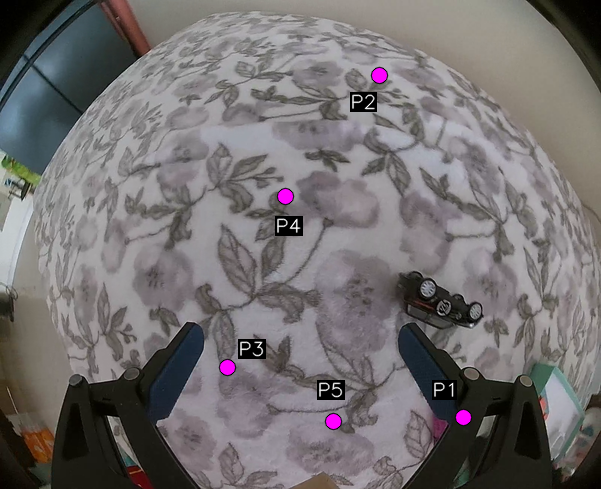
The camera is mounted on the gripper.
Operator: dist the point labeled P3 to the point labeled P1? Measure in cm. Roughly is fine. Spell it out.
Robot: Sixteen centimetres
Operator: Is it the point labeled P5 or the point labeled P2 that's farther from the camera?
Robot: The point labeled P2
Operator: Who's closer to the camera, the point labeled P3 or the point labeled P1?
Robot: The point labeled P1
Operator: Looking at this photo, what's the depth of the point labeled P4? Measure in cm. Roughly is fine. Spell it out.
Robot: Eighteen centimetres
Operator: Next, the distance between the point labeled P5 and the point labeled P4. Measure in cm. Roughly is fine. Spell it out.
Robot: Eighteen centimetres
